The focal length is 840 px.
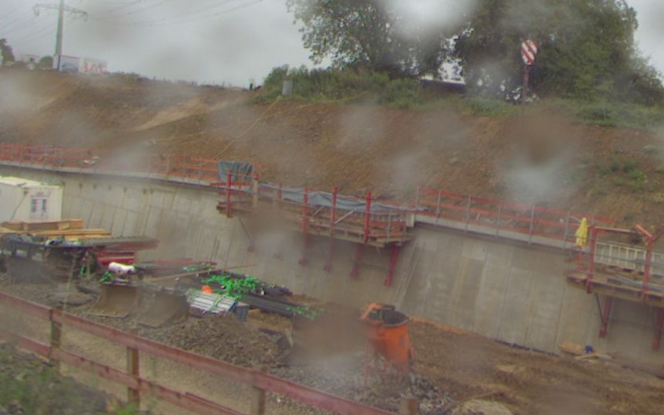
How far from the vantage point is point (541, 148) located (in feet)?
141

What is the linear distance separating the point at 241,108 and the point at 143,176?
12.7 meters

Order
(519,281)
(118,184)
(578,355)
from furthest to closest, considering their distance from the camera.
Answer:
(118,184)
(519,281)
(578,355)

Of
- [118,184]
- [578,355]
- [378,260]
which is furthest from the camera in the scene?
[118,184]

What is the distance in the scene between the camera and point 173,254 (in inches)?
1623

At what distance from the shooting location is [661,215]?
112 ft

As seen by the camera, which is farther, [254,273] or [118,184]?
[118,184]

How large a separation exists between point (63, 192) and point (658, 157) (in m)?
31.7

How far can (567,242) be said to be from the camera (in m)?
32.0

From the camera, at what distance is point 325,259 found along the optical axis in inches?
1622

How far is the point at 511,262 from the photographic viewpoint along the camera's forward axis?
112ft

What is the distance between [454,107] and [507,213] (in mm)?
14806

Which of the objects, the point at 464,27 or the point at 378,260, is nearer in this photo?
the point at 378,260

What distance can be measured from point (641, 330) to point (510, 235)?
660 centimetres

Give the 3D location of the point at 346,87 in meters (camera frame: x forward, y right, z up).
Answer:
(59.22, 1.16, 8.13)

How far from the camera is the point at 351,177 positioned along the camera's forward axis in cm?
4630

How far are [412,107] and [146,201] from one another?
55.7 ft

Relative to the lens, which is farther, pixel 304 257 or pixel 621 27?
pixel 621 27

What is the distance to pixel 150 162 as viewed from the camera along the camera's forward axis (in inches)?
2021

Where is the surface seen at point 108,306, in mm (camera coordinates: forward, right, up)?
(29170, -7273, -3129)

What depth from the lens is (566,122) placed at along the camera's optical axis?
44541 millimetres

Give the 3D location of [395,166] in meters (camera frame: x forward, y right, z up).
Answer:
(45.62, 3.50, 2.16)

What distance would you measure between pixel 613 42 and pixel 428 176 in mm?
31059
